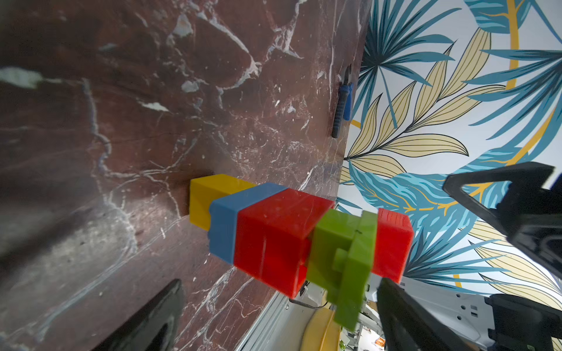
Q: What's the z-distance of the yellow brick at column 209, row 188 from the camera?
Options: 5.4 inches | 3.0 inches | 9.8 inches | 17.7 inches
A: 5.4 inches
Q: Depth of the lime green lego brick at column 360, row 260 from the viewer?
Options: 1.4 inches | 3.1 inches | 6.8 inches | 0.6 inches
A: 3.1 inches
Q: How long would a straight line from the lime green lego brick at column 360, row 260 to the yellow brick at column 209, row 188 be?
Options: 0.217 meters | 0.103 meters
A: 0.103 meters
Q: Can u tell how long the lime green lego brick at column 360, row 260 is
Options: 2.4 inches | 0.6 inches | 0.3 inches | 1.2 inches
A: 2.4 inches
